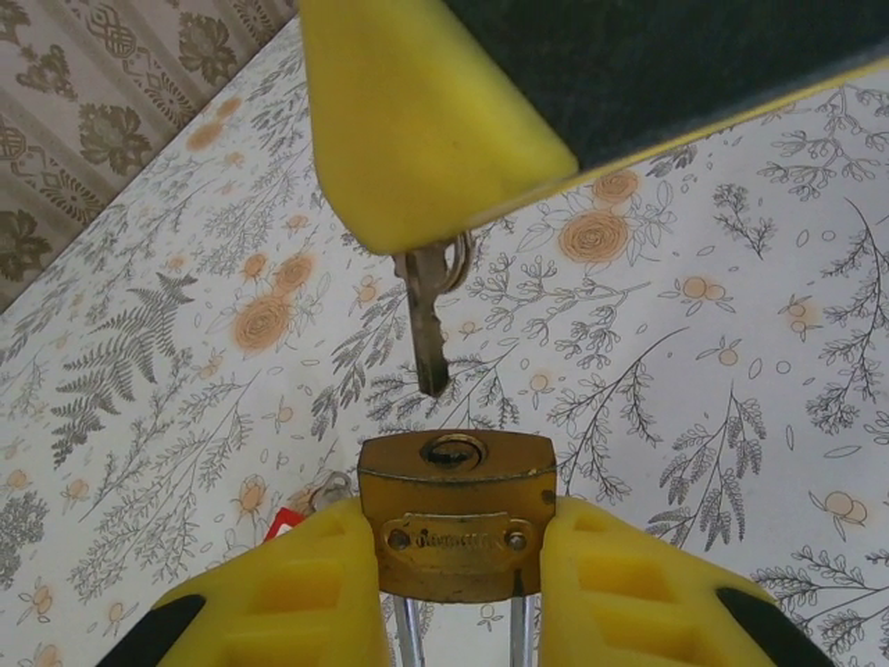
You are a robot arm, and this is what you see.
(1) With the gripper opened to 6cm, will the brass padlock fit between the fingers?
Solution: Yes
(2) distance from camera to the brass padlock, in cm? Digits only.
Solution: 8.2
